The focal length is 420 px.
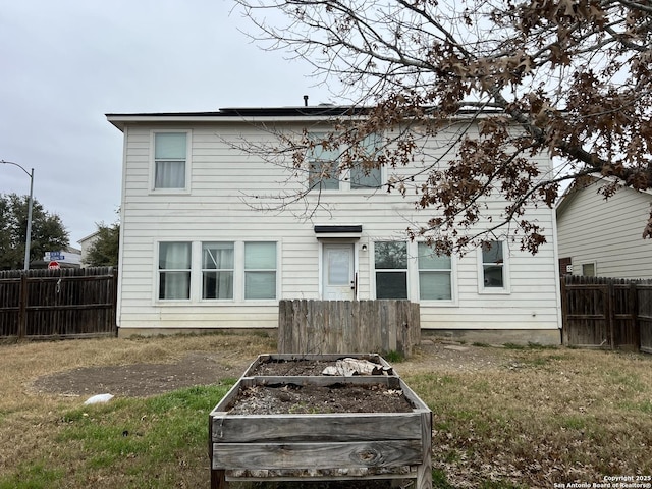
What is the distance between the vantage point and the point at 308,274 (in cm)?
1078

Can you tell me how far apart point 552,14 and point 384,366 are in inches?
129

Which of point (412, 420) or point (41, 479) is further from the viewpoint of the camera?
point (41, 479)

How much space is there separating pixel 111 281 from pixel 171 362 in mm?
4298

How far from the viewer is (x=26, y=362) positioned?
7816 mm

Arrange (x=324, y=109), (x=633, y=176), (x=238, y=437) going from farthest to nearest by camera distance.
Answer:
(x=324, y=109) → (x=633, y=176) → (x=238, y=437)

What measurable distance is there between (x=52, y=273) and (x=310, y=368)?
993 cm

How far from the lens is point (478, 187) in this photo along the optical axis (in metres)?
4.09

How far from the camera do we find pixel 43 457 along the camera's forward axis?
3.62m

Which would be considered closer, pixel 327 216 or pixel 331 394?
pixel 331 394

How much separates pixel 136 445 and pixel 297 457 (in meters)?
2.26

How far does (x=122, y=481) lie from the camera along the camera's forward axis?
3.23 metres

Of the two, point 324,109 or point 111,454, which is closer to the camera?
point 111,454

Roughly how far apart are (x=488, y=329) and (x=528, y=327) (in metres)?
0.98

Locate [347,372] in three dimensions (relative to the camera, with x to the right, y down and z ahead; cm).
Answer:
(21, 122, 401)

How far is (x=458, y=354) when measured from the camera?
8.94 m

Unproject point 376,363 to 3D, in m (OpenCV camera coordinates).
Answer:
(0.56, 1.33, 4.69)

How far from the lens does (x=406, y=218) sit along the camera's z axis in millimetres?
10836

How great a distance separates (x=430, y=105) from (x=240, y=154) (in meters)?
7.86

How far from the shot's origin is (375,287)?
10742mm

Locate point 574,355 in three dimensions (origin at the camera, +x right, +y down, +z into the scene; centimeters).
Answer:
(528, 235, 891)

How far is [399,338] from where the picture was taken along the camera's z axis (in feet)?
27.1

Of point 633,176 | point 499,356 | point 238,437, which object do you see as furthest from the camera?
point 499,356
